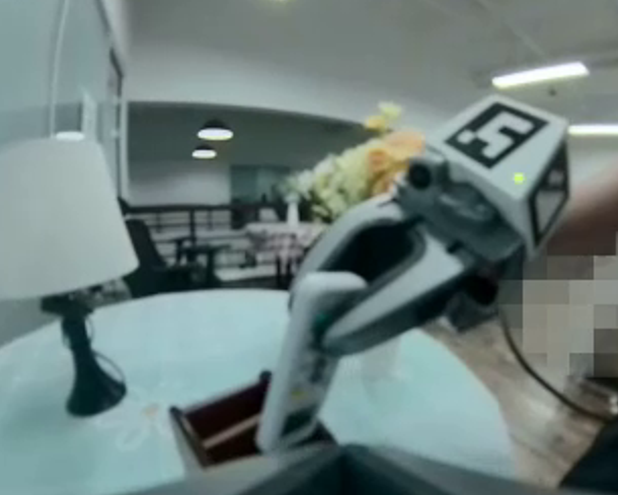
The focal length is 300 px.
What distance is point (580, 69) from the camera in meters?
2.450

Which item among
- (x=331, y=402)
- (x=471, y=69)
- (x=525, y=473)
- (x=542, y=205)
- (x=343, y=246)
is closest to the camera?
(x=542, y=205)

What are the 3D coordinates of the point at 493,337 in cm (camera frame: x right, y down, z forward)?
(154.0, 72.6, 220.4)

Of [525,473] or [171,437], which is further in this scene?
[525,473]

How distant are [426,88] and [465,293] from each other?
4.733 metres

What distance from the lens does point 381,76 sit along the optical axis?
377.5 centimetres

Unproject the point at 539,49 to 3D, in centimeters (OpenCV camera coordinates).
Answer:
(305.1, -286.1, 324.6)

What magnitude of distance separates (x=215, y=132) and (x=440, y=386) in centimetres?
466.2

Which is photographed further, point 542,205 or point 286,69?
point 286,69

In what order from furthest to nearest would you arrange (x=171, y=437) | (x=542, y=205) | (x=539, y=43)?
(x=539, y=43) → (x=171, y=437) → (x=542, y=205)

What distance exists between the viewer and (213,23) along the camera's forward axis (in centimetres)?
301.2

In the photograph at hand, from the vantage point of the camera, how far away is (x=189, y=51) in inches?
118.60

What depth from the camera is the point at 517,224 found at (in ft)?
0.487

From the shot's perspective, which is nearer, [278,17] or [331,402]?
[331,402]

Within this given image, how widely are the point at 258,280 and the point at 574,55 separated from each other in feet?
17.050

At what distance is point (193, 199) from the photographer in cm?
453.5

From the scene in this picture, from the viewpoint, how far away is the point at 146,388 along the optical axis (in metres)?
0.426

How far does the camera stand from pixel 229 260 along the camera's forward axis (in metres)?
3.687

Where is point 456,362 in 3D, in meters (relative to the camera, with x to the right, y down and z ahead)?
(0.279, 0.213, 0.508)

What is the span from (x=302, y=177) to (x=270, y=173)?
4.573 metres

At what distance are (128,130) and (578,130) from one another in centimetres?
692.0

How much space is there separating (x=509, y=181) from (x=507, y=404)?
182.0cm

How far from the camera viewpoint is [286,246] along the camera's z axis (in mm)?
2910
